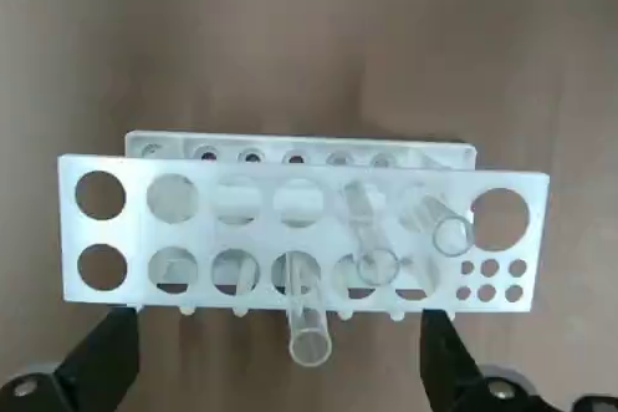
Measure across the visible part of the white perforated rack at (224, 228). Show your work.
Actual span ≈ 21.9 cm
Edges: (62, 240), (538, 260)
Span in pixels = √((538 − 62)² + (260 − 240)²) = 476 px
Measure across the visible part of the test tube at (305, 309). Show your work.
Actual span ≈ 1.5 cm
Edges: (288, 311), (324, 308)
Span in pixels = √((324 − 288)² + (311 − 308)²) = 36 px
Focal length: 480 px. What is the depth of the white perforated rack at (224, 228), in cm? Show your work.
Depth = focal length × actual span / span in pixels = 480 × 21.9 / 476 = 22.1 cm
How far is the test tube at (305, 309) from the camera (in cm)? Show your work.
Depth = focal length × actual span / span in pixels = 480 × 1.5 / 36 = 20.0 cm
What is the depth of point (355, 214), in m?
0.22
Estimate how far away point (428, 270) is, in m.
0.22
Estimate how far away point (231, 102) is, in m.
0.30
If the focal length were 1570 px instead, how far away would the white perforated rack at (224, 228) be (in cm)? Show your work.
Depth = focal length × actual span / span in pixels = 1570 × 21.9 / 476 = 72.2 cm
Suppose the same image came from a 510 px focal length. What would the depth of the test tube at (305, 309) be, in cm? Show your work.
Depth = focal length × actual span / span in pixels = 510 × 1.5 / 36 = 21.2 cm
